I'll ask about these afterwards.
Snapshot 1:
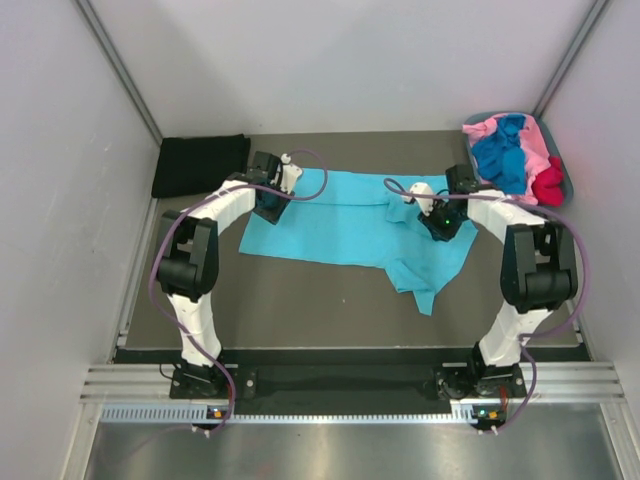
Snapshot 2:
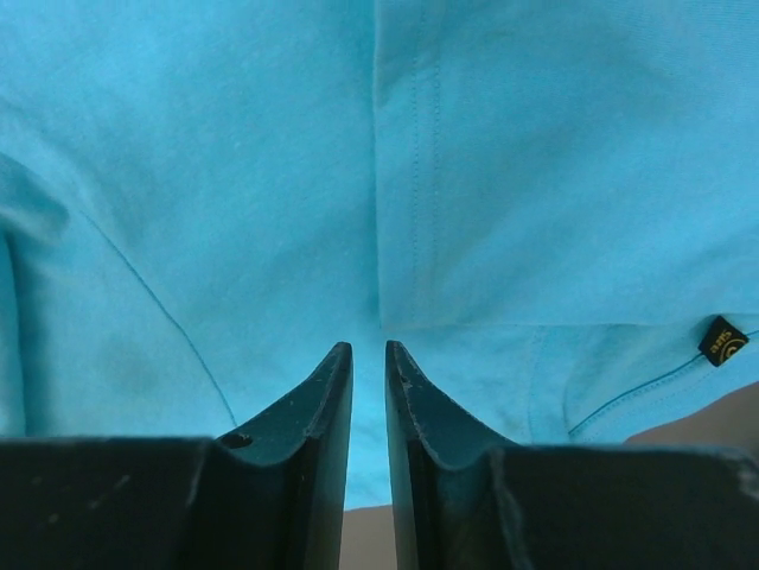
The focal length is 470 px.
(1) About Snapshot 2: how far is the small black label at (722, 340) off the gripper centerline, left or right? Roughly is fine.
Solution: 5 inches to the right
